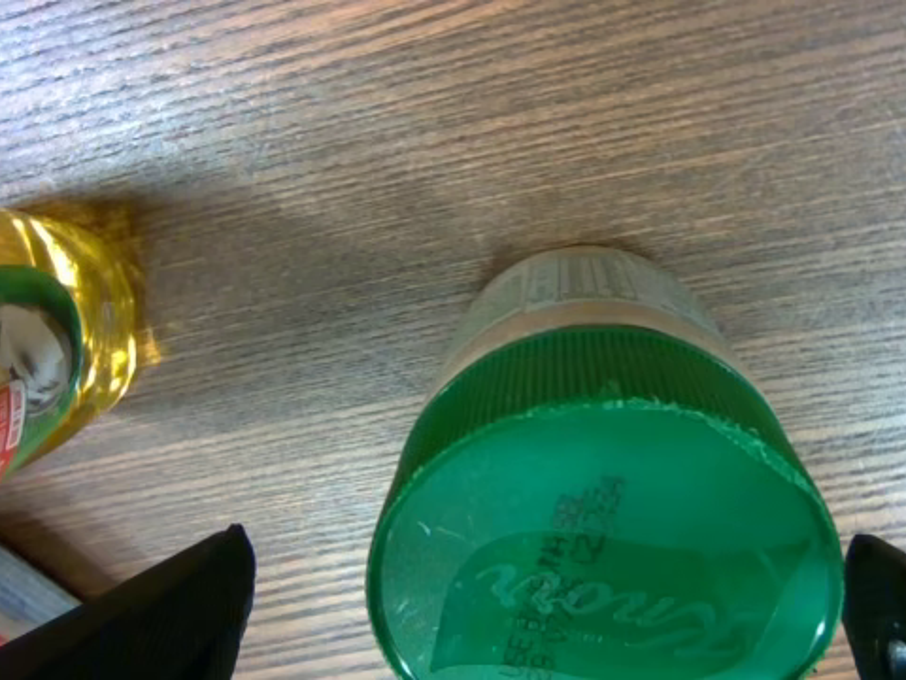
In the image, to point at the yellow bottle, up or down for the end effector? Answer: up
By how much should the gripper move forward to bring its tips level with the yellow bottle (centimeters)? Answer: 4.9
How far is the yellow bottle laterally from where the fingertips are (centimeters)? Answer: left by 10.8
